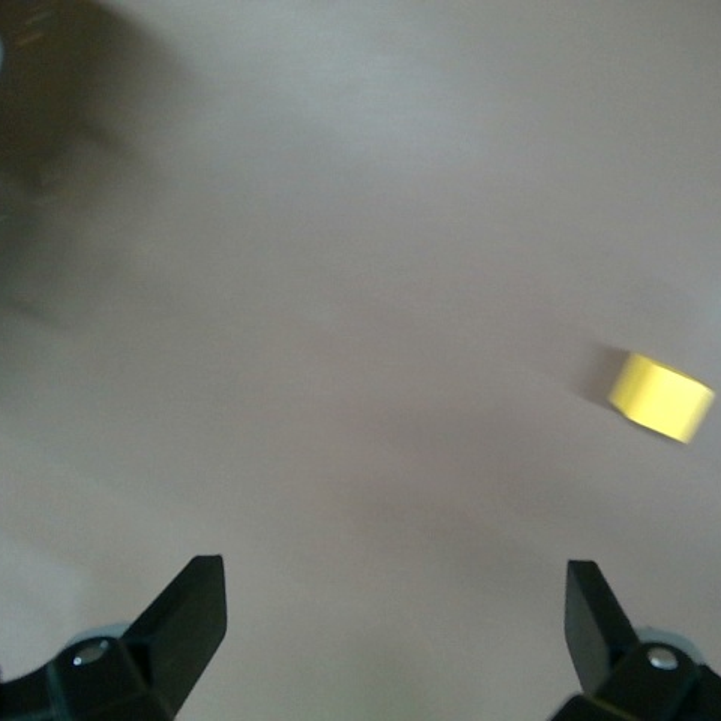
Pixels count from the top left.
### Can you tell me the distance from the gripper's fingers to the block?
Close to 13.9 inches.

